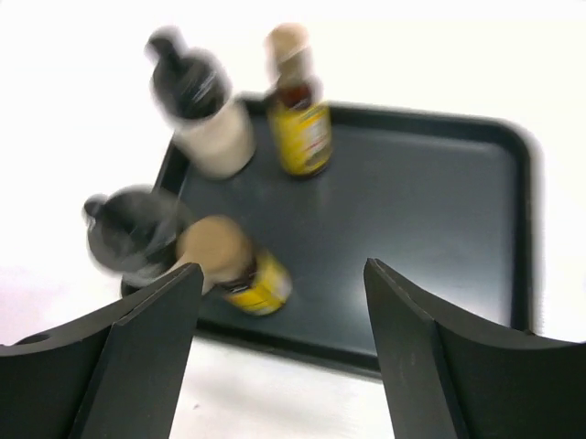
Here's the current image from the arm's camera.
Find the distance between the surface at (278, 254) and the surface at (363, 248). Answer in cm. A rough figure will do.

roughly 8 cm

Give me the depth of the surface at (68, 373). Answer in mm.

roughly 63 mm

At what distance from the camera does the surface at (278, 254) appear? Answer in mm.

roughly 333 mm

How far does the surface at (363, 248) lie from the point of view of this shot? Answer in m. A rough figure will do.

roughly 0.33 m

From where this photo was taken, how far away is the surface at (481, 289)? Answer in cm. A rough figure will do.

roughly 30 cm

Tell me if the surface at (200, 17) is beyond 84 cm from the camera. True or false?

false

